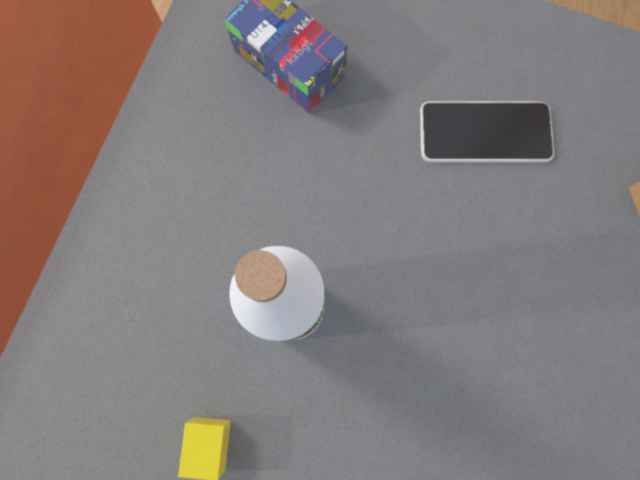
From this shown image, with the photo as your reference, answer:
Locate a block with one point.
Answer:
(204, 448)

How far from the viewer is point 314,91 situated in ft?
1.99

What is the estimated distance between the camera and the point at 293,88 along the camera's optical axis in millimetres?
614

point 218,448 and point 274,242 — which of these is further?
point 274,242

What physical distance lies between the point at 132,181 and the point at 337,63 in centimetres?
28.3

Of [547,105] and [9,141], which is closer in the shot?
[547,105]

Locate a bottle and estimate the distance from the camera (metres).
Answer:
(268, 284), 0.306 metres

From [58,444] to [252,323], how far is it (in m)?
0.34

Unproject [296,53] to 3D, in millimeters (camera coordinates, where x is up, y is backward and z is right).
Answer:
(210, -586, -26)

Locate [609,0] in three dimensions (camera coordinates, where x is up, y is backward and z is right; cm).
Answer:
(65.0, -141.4, 78.6)

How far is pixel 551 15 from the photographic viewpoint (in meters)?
0.67

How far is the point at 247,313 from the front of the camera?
391 millimetres

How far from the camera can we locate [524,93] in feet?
2.14

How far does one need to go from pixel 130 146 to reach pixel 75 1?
15.49 inches

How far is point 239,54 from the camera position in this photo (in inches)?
25.92

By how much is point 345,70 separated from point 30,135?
566mm

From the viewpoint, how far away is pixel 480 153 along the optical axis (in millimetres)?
628

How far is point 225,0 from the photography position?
2.226ft
